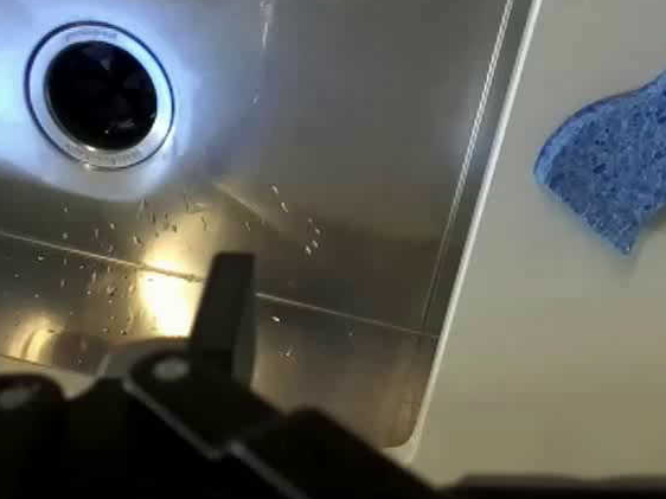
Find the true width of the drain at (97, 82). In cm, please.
12 cm

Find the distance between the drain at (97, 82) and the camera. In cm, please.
66 cm

